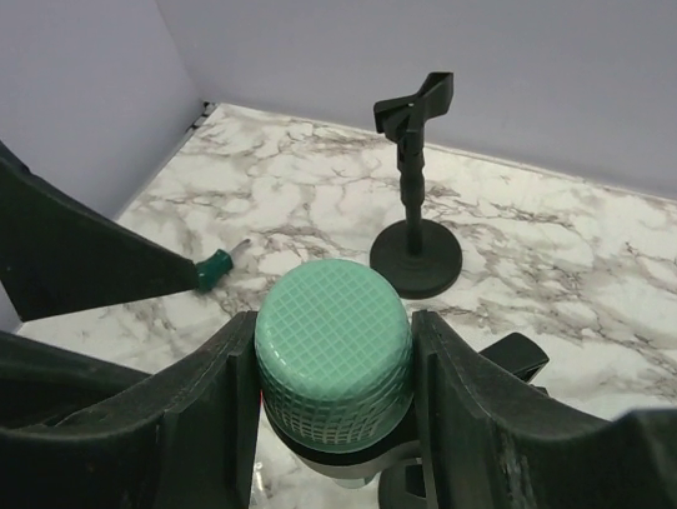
**If someone dragged the teal microphone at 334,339 to the round-based stand at 425,275, would that drag bring the object closer to the camera or farther from it?**
Farther.

**Does the teal microphone measure narrower than 2 cm? Write 1 for yes and 0 for no.**
0

